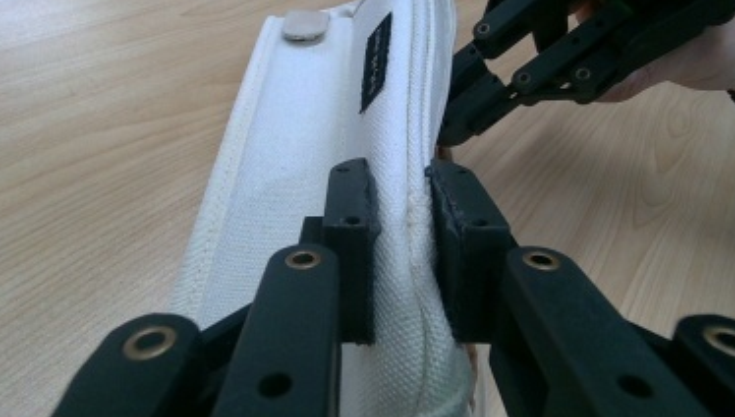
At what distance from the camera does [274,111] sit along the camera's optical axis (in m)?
0.214

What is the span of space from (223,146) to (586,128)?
0.842 ft

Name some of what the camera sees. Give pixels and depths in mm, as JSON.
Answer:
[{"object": "small black label", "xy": [376, 61], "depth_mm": 152}, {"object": "pale snap button", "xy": [305, 26], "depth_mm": 240}]

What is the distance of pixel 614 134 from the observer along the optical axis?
12.52 inches

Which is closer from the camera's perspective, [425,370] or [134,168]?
[425,370]

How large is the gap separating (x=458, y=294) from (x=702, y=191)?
0.324m

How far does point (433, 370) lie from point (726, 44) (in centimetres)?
19.8

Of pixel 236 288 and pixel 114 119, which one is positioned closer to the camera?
pixel 236 288

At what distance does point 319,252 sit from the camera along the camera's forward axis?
7.8 centimetres

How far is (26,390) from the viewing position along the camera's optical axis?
0.461 feet

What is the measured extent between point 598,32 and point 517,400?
151 millimetres

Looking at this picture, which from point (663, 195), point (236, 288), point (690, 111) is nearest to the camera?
point (236, 288)

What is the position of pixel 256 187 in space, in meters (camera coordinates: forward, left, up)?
(0.191, 0.050, 0.009)

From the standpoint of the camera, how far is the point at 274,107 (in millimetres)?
216

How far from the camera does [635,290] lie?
0.240 metres

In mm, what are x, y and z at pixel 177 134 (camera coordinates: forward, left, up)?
(209, 93, 36)

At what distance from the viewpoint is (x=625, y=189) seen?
287mm

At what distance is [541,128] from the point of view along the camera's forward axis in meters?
0.296
